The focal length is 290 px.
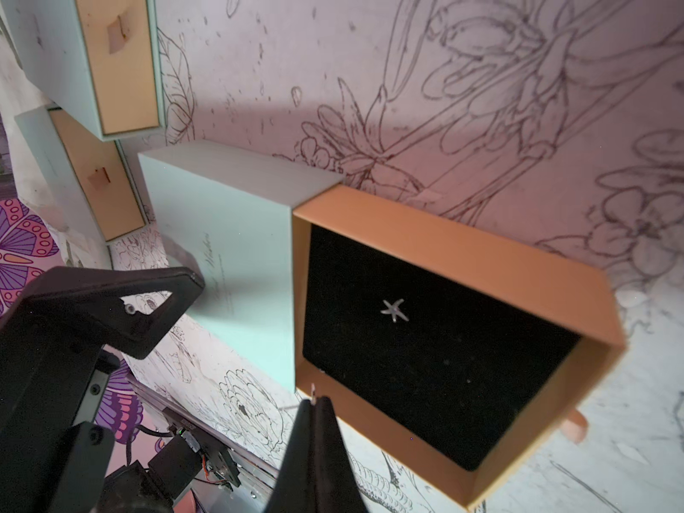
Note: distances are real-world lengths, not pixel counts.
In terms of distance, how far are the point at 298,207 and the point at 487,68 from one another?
63mm

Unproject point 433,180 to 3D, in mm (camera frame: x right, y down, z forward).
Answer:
(30, -24, 99)

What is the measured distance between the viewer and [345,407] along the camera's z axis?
134mm

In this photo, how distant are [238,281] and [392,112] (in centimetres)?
8.7

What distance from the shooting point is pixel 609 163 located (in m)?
0.077

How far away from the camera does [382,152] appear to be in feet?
0.341

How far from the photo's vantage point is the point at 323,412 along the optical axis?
8.6 centimetres

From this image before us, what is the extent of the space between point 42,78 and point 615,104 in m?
0.252

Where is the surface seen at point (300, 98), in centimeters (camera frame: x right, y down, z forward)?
(-1.7, -5.8, 11.1)

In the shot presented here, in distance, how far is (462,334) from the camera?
3.75 inches

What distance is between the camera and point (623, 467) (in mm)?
109

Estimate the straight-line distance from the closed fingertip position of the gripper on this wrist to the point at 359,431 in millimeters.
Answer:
42

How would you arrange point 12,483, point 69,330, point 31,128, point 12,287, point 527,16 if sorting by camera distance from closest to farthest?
point 527,16 → point 12,483 → point 69,330 → point 31,128 → point 12,287

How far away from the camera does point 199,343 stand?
0.925ft

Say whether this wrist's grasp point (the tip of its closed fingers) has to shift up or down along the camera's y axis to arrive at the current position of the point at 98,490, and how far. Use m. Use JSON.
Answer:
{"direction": "down", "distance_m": 0.055}

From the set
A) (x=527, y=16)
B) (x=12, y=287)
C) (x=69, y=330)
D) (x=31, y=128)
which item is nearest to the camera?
(x=527, y=16)

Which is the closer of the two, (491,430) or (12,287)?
(491,430)

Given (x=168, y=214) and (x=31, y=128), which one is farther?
(x=31, y=128)

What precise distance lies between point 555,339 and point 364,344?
0.061 m

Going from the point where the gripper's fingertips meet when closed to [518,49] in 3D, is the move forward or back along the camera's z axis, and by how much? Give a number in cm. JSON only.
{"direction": "back", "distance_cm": 2.0}

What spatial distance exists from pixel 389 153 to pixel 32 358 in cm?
17.9

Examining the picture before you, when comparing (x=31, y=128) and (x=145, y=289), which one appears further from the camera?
(x=31, y=128)

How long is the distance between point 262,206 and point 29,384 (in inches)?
5.31

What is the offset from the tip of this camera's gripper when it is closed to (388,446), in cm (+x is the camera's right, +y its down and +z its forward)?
(2.8, 2.5, 2.9)

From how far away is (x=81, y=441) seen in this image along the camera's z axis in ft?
0.416

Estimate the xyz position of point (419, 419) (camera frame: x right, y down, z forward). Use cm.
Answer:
(3.1, 6.2, 12.2)

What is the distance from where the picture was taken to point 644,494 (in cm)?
11.0
